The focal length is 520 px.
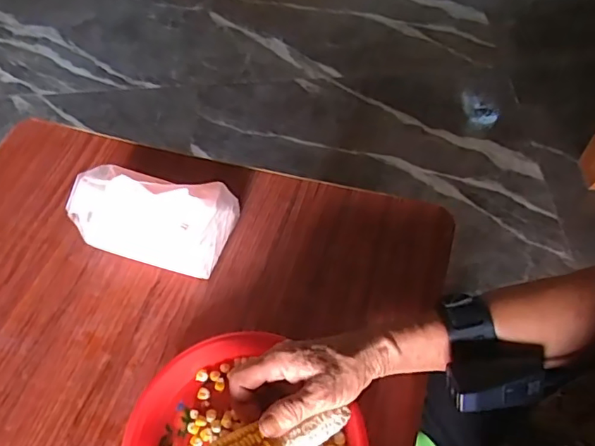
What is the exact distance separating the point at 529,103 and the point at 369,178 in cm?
66.5

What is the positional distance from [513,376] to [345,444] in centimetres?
14.7

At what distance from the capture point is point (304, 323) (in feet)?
1.713

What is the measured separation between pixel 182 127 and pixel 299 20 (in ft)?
2.187

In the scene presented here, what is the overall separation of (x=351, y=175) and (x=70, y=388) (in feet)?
3.055

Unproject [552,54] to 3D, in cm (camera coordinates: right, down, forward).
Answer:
(79.7, -53.2, 170.0)

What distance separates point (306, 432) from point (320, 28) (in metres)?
1.558

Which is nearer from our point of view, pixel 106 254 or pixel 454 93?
pixel 106 254

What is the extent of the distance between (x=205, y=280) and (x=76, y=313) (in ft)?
0.466

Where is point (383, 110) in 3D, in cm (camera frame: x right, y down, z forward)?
(23.5, -31.2, 146.6)

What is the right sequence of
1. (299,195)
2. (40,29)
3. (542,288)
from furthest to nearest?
(40,29) → (299,195) → (542,288)

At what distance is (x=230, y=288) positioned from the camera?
1.802 ft

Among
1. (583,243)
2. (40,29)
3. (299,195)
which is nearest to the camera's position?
(299,195)

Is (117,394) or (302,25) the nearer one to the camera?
(117,394)

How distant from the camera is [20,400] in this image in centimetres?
49.5

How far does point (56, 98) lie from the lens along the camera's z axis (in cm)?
152.5

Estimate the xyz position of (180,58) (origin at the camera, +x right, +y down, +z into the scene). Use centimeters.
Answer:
(-38.3, -53.5, 166.6)

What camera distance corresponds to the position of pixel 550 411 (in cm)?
47.5

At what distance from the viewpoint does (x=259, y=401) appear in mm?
431

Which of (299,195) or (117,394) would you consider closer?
(117,394)

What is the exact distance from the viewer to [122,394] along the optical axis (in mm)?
497

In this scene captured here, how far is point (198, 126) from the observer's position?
1.424 metres

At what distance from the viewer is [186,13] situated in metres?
1.848
